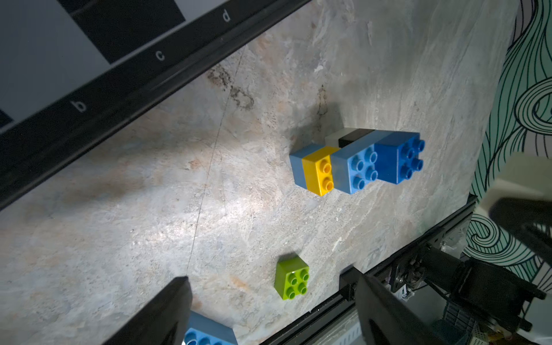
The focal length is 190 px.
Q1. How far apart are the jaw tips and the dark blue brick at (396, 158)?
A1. 12.9 cm.

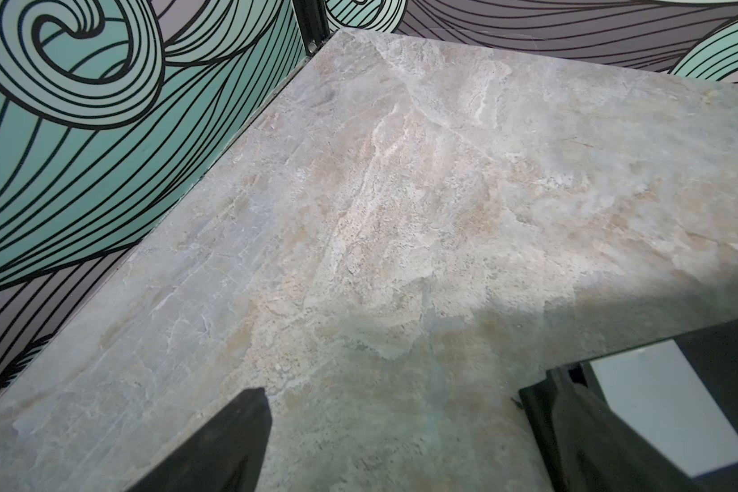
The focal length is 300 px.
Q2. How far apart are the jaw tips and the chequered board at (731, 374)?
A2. 12.9 cm.

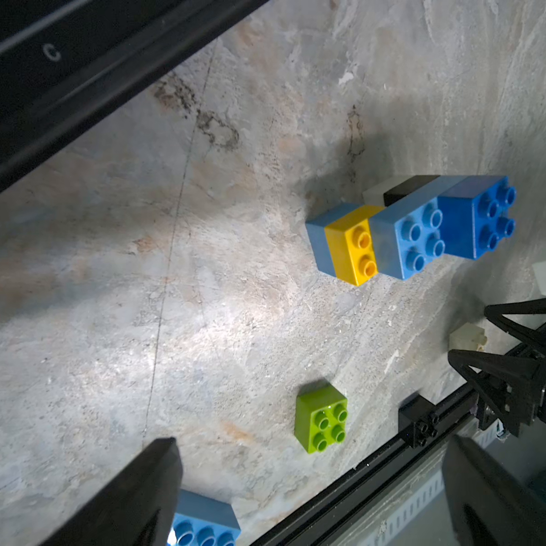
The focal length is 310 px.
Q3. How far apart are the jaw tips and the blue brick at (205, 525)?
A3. 12.9 cm.

